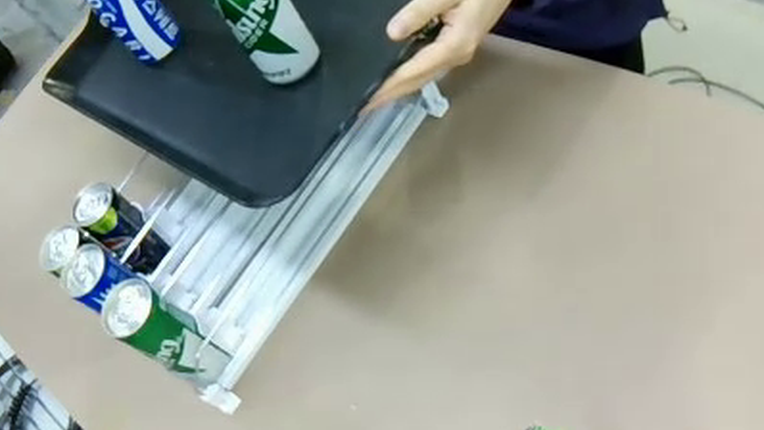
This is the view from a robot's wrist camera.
Question: how wide the green can at (139,317) is? [inches] Reply in plain English.
Answer: I'd say 1.7 inches.

Question: Which has the larger depth value, the rack at (237,267) or the green can at (139,317)? Reply in plain English.
Answer: The rack is more distant.

Question: Distance from the tray at (202,110) to the green can at (139,317)? [inches] Reply in plain English.
Answer: That's roughly 7.4 inches.

